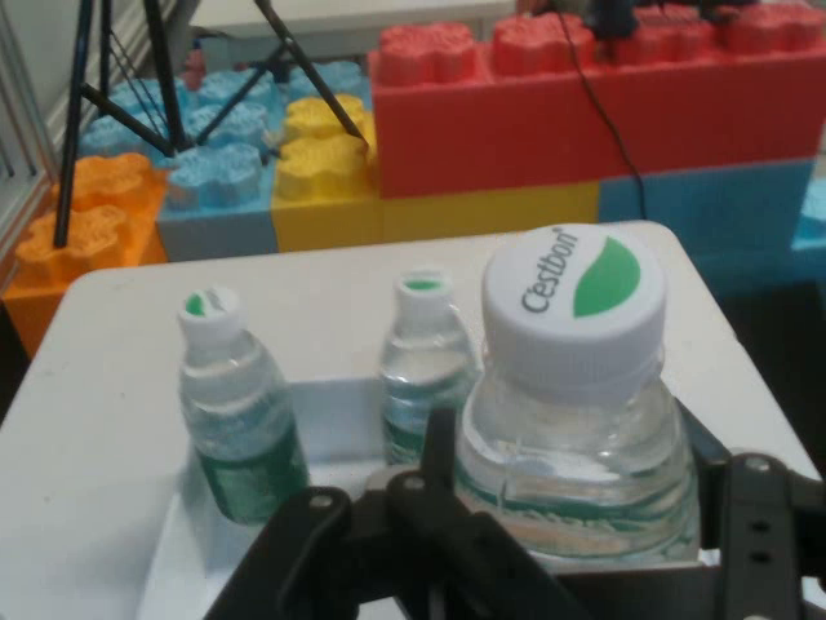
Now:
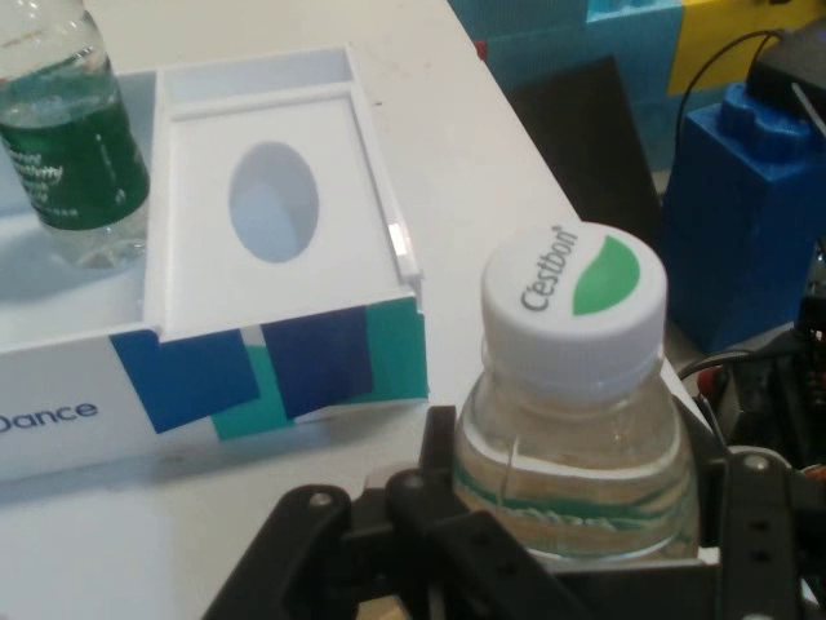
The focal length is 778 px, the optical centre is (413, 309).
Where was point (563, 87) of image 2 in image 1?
[763, 304]
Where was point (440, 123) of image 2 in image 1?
[711, 410]
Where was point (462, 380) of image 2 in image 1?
out of view
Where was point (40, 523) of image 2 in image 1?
out of view
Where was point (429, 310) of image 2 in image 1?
out of view
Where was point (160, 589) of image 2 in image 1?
out of view
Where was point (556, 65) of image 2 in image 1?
[758, 284]
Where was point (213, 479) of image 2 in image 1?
out of view
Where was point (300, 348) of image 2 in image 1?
out of view
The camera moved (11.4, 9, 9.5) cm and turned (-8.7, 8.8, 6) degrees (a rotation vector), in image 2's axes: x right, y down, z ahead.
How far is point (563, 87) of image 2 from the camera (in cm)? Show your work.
Same point in image 1: (763, 304)
Lens distortion: small
Corrected for the turn = (763, 304) rotated by (8.7, -8.8, -6) degrees = (623, 159)
Parallax in y = 159 − 87 = 72 px
Pixels from centre = 159 − 309 = -150 px
Depth = (focal length × move down − pixels from centre × move ahead) ÷ parallax = (778 × 9 − (-150) × 9.5) ÷ 72 = (7002 − (-1425)) ÷ 72 = 8427 ÷ 72 = 117.0 cm
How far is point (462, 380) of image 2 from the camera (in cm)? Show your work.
Same point in image 1: out of view, so can't triangulate
Depth ≈ 36.7 cm
